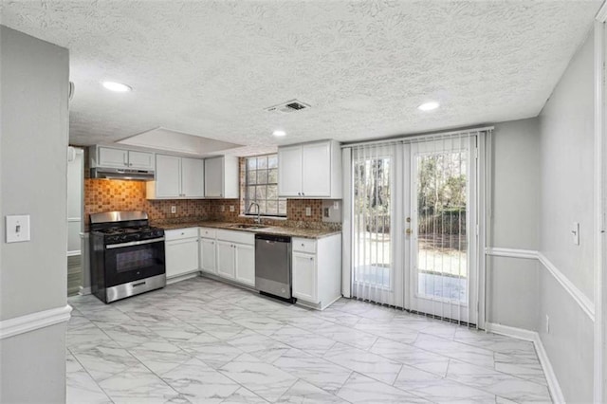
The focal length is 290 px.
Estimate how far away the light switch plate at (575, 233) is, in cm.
157.9
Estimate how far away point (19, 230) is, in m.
1.34
